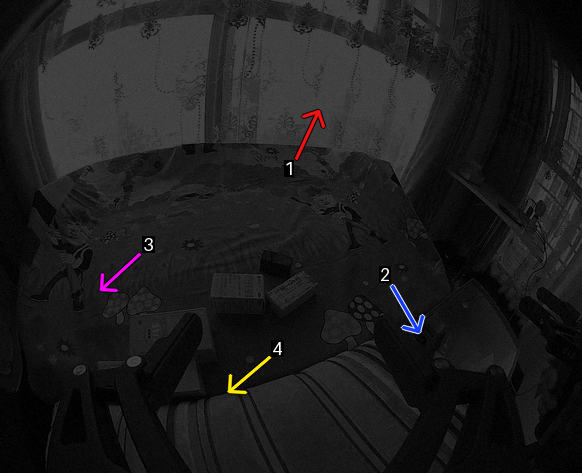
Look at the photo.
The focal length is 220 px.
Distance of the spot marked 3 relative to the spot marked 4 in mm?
266
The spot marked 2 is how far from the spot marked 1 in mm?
759
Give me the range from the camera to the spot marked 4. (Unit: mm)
218
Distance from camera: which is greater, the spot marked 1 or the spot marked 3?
spot marked 1
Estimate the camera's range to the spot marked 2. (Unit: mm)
379
